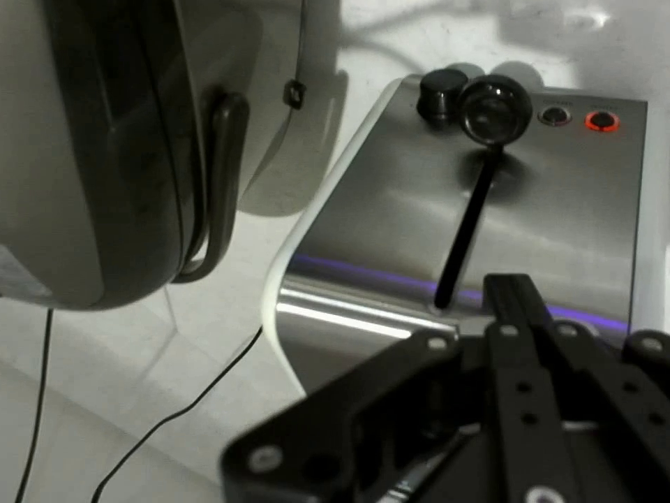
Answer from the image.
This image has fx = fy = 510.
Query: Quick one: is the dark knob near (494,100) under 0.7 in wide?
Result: no
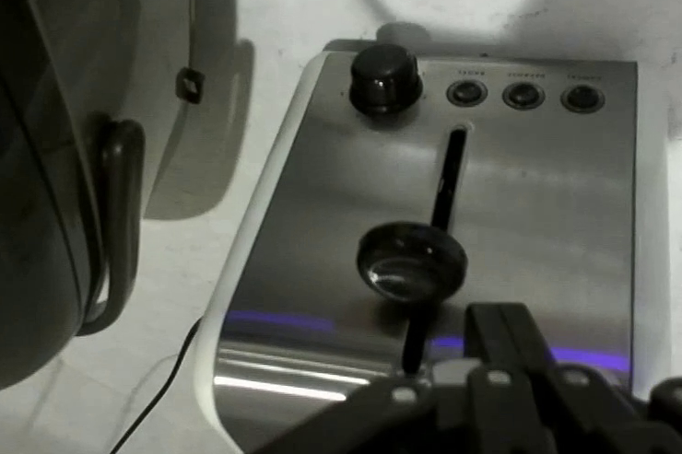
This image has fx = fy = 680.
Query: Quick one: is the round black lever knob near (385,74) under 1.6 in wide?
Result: yes
